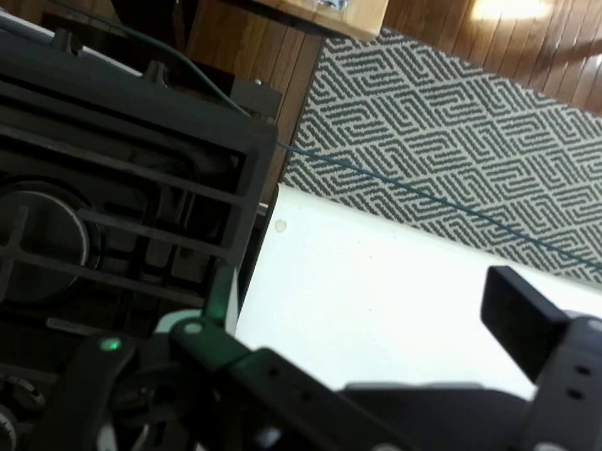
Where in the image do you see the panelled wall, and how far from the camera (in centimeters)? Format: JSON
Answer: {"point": null, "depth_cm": null}
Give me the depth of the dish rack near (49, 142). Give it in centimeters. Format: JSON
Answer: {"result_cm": null}
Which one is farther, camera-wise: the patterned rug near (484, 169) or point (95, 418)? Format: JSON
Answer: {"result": "patterned rug near (484, 169)"}
